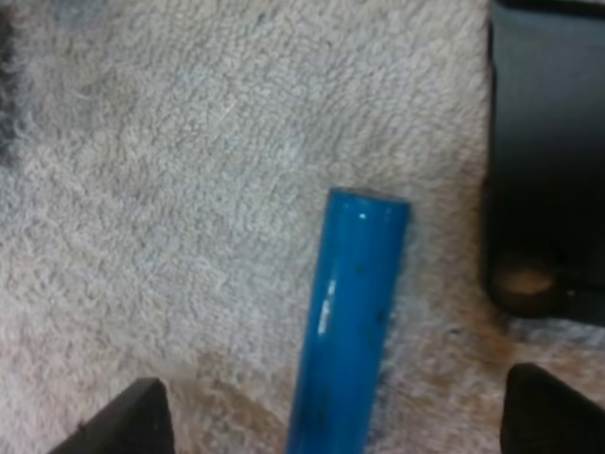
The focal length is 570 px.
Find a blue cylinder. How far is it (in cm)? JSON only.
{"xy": [364, 224], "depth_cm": 11.7}
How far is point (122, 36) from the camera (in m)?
0.142
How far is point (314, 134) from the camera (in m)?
0.133
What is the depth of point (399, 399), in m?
0.135
